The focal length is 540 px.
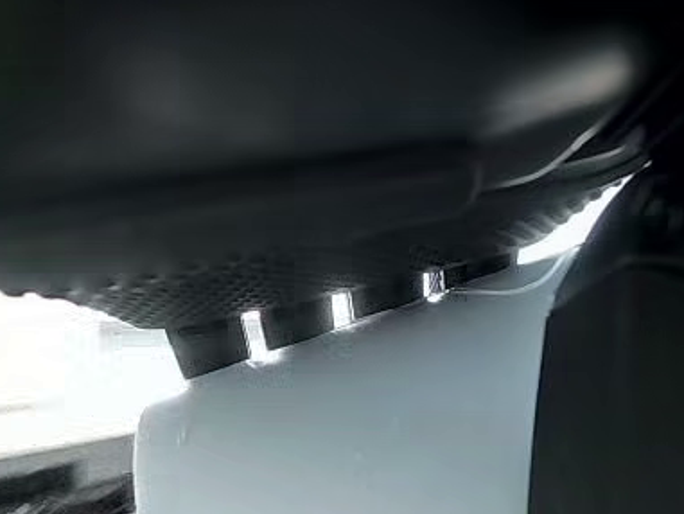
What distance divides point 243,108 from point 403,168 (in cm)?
2.0

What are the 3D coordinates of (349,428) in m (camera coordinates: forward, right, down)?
(0.080, 0.001, 0.026)

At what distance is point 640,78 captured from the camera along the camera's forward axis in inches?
2.53

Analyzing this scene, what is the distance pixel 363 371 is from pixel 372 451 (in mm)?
12

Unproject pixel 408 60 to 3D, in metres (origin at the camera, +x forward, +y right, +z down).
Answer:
(0.058, 0.007, -0.019)

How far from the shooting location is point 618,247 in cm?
7.0

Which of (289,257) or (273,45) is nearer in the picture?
(273,45)

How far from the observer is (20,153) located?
0.170ft

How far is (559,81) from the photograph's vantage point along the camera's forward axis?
2.49 inches

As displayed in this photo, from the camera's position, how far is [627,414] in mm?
65

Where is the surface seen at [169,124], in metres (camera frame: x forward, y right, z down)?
(0.054, -0.017, -0.013)

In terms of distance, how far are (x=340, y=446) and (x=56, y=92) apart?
5.8 cm

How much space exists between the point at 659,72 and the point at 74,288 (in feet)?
0.240

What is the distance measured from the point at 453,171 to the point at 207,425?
0.053 meters

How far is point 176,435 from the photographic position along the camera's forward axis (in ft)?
0.274

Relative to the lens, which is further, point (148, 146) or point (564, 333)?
point (564, 333)

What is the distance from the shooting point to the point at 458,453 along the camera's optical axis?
3.04 inches

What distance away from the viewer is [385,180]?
65 millimetres

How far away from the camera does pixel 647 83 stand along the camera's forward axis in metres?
0.065

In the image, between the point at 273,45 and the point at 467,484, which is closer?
the point at 273,45

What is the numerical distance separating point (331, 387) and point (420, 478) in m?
0.019
